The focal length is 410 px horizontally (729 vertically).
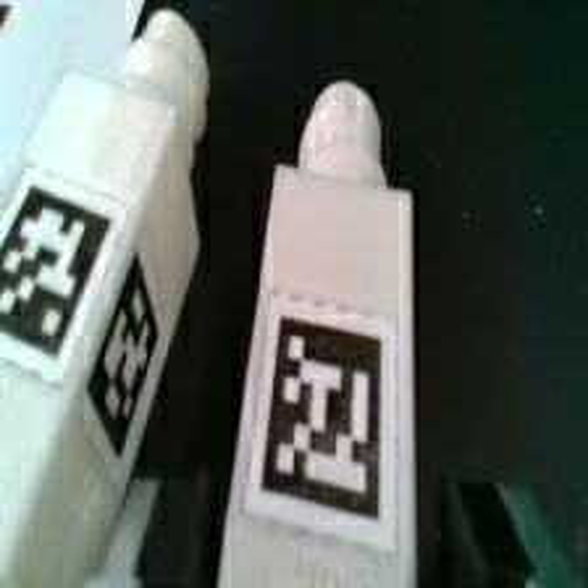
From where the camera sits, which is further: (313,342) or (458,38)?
(458,38)

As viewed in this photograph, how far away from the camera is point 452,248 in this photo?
4.68 inches

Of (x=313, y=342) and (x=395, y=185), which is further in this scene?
(x=395, y=185)

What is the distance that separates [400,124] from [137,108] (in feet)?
0.267

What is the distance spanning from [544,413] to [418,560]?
40mm

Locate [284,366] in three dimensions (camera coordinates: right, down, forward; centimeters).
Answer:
(-0.2, 0.8, 7.2)

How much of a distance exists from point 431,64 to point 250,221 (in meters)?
0.074

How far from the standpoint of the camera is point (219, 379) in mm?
103

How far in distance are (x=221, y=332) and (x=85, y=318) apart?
0.127ft

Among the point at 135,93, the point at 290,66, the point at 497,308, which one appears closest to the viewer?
the point at 135,93

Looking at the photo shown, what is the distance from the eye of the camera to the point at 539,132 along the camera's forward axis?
0.447ft

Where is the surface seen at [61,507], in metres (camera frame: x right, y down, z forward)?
(-0.038, 0.020, 0.068)

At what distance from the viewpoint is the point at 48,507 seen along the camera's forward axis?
0.065 metres

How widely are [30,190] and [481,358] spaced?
10.5 centimetres

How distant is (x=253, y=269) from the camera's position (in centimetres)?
11.4

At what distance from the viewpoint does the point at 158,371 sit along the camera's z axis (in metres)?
0.096

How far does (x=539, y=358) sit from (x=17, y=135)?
0.152 meters

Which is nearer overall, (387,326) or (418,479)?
(387,326)

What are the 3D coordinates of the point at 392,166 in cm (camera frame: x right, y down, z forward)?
(2.9, -2.1, 12.9)

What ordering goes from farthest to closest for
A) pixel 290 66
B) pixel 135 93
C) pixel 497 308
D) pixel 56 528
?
pixel 290 66 > pixel 497 308 > pixel 135 93 > pixel 56 528

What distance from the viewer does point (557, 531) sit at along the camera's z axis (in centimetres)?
9.4

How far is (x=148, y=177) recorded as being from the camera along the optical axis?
0.280 ft

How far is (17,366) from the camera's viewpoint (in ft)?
0.225
